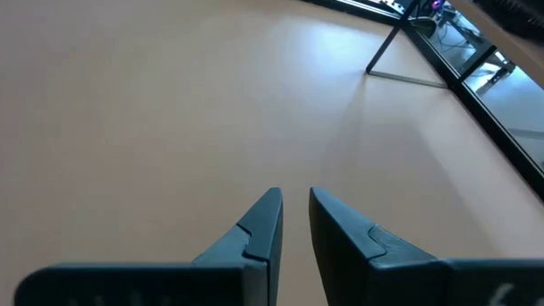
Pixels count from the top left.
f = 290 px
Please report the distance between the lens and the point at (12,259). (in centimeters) approx. 16.2 cm
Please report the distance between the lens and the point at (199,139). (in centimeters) approx. 25.9 cm
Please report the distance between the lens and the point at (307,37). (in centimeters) approx. 44.9 cm
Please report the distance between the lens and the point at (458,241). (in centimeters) approx. 28.7 cm
